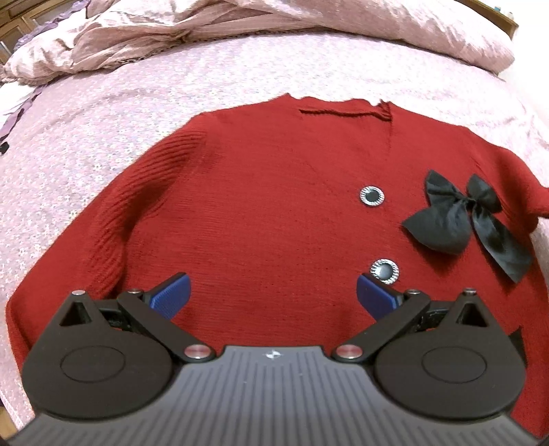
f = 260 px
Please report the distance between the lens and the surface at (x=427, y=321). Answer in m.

It's roughly 0.080 meters from the lens.

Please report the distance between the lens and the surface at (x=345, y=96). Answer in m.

It's roughly 0.341 meters from the lens.

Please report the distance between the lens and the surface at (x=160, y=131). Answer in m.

It's roughly 0.291 meters from the lens.

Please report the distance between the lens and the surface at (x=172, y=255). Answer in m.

It's roughly 0.189 meters from the lens.

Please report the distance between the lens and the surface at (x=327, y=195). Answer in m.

It's roughly 0.225 meters from the lens.

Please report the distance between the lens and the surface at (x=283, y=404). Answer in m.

It's roughly 0.043 meters from the lens.

